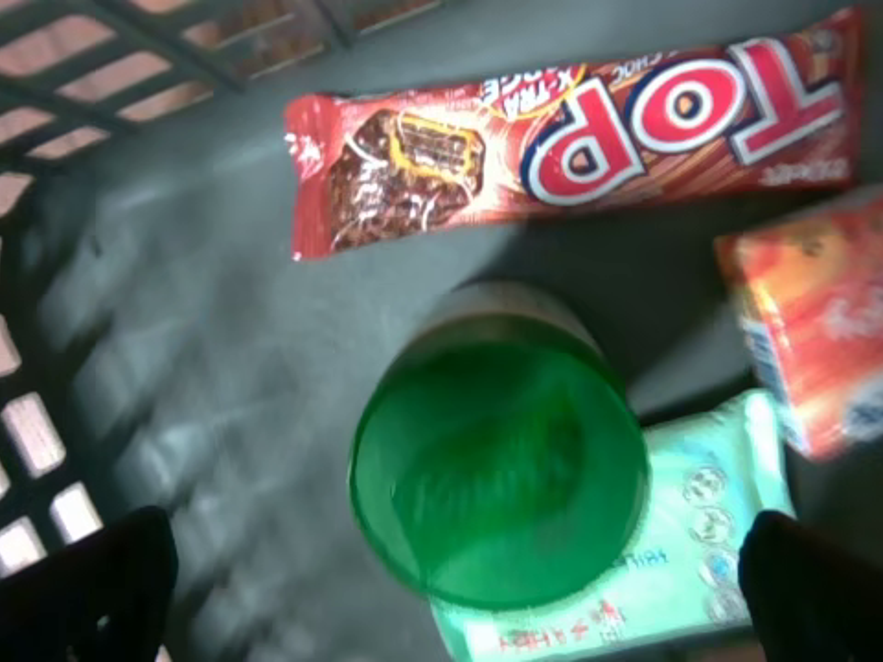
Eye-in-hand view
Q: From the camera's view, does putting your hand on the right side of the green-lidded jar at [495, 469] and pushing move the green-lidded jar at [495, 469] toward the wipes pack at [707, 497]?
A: no
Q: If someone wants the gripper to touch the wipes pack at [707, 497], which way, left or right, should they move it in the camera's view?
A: right
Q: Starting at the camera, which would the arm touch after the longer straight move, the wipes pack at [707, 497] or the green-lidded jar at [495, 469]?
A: the wipes pack
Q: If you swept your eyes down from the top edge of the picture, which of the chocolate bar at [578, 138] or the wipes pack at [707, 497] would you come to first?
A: the chocolate bar
